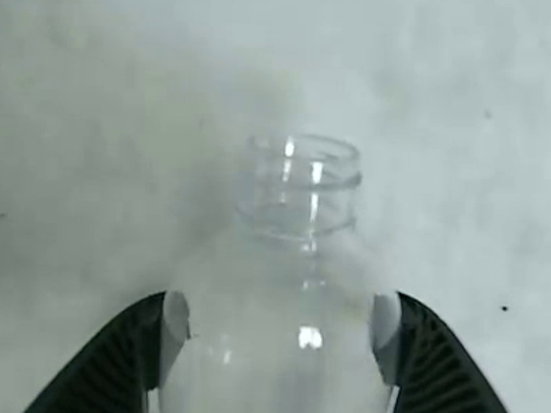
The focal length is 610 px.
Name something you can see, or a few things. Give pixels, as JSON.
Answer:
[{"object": "clear bottle", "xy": [302, 224]}]

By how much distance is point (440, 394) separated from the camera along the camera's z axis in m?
0.100

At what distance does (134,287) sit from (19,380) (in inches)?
1.42

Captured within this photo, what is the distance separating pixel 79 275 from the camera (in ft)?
0.434

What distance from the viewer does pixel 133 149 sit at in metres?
0.125

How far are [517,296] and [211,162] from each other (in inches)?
2.83

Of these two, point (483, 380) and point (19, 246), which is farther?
point (19, 246)

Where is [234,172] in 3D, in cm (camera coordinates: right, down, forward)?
(-0.8, -0.7, 12.5)

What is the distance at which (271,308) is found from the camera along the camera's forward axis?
0.402ft

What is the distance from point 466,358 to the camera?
107 millimetres

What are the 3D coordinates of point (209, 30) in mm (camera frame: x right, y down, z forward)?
(-12, -33, 118)

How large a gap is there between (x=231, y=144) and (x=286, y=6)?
2.8cm

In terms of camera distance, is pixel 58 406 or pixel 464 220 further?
pixel 464 220

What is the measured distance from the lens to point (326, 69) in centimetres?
12.0

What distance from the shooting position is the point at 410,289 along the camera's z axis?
13.2 centimetres

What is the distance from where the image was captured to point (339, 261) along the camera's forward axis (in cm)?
12.5

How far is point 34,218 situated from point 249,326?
5.0 cm
